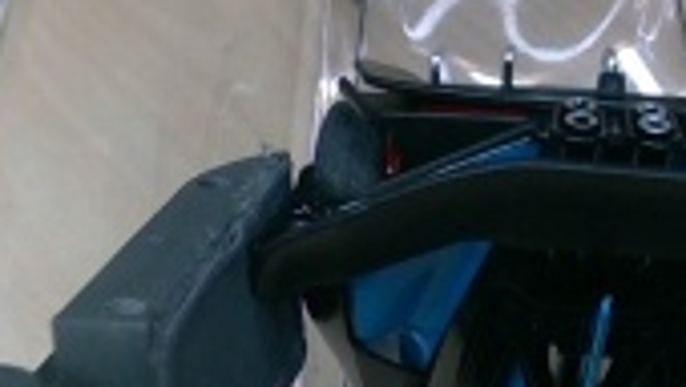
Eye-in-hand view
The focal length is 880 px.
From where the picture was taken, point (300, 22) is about 27.5 cm away.
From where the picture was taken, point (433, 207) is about 7.8 cm away.
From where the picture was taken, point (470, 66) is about 25.6 cm away.
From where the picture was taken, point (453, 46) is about 26.0 cm away.
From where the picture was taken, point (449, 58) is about 25.8 cm away.
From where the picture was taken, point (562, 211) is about 7.5 cm away.
